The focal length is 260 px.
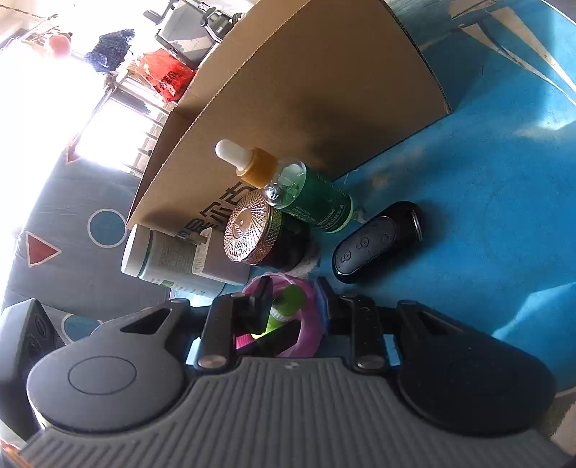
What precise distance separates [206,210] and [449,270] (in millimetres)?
206

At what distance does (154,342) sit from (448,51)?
0.26 m

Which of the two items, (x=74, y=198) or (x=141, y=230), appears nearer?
(x=141, y=230)

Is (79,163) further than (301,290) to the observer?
Yes

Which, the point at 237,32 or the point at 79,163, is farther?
the point at 79,163

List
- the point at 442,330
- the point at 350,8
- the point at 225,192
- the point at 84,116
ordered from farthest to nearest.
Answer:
the point at 84,116, the point at 225,192, the point at 350,8, the point at 442,330

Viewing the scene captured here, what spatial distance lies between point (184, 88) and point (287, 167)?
4.742ft

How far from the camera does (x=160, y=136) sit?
0.35 meters

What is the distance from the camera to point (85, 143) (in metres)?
1.25

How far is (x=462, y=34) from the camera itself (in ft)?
0.52

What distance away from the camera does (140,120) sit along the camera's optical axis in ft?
5.31

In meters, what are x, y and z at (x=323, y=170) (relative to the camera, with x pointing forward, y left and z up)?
(0.204, -0.024, 0.037)

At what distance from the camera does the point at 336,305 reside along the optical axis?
0.10 meters

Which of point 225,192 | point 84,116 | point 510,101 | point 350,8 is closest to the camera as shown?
point 350,8

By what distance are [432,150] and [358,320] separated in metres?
0.13

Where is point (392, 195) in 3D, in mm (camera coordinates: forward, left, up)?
(169, -66, 16)

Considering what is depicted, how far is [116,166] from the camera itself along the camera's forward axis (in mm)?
1348

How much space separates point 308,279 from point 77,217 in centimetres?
142.6

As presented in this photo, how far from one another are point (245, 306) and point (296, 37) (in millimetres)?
124

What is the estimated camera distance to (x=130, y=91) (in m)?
1.57

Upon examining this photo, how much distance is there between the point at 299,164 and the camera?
16.4cm

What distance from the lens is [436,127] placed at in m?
0.16

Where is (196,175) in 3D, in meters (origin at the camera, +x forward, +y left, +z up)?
(0.200, 0.075, 0.034)
